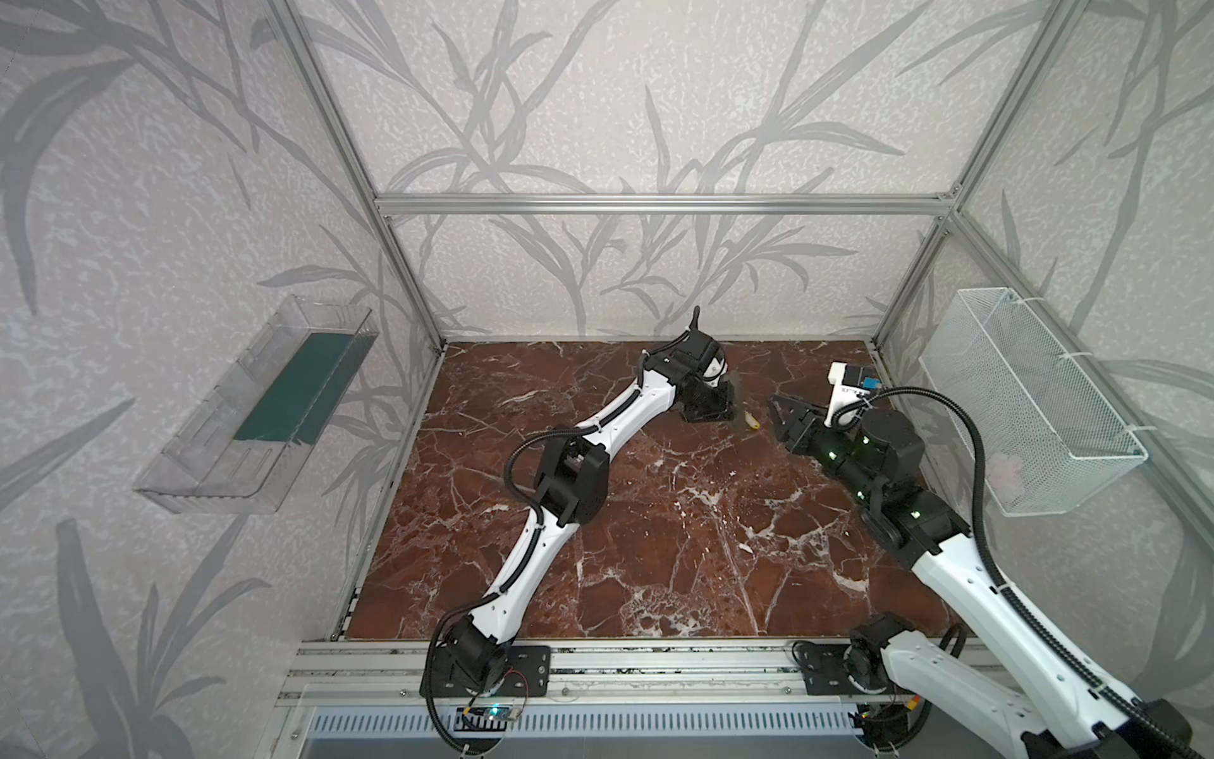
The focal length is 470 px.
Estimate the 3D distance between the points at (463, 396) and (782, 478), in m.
0.76
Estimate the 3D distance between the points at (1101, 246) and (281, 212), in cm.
126.4
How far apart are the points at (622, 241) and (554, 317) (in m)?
0.29
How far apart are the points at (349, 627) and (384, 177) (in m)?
0.84
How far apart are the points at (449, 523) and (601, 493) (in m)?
0.43
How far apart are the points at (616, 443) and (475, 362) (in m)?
0.66
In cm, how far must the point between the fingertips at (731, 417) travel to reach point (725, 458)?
10.1
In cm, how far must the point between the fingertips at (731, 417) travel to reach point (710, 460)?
11.0
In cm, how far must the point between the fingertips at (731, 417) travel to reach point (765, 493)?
17.1
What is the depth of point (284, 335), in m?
0.75
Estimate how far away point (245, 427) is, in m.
0.66
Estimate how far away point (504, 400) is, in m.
1.12
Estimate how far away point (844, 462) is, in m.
0.61
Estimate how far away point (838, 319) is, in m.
1.25
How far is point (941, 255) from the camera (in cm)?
104.1
